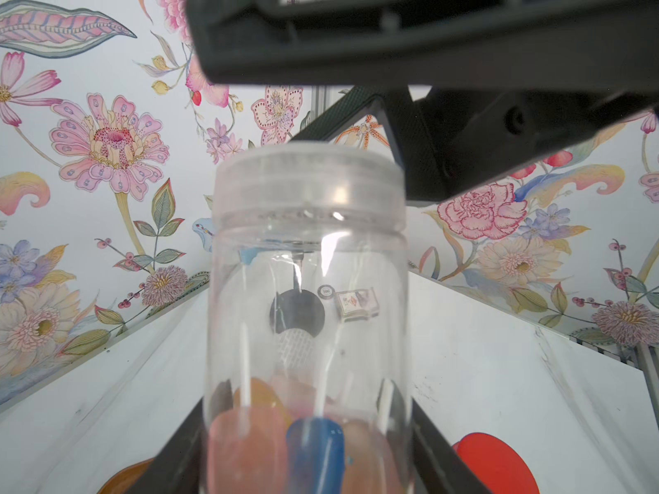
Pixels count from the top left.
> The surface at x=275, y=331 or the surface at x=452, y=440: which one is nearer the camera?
the surface at x=275, y=331
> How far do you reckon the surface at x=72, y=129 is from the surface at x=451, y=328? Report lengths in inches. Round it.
27in
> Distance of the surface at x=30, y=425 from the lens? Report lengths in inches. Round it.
13in
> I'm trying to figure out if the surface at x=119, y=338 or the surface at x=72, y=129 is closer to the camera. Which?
the surface at x=72, y=129
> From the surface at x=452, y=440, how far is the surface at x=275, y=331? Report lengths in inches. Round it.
17in
